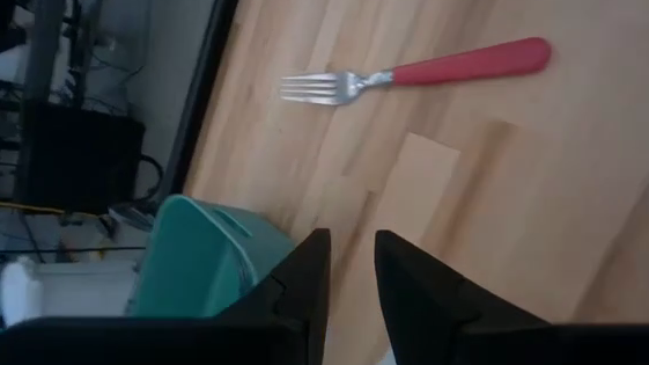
* **closer to viewer pixel 187,65 vs the red-handled fork at 415,72:** The red-handled fork at 415,72.
* **distance camera to the green bin at 201,257:** 37 cm.
* **pixel 166,48 depth:** 228 cm.
* **pixel 203,256 depth (from camera):** 37 cm.
* **pixel 30,106 or pixel 447,187 farther away:** Pixel 30,106.
* **pixel 82,129 depth value:** 210 cm.
* **distance from camera to pixel 316,86:** 32 cm.
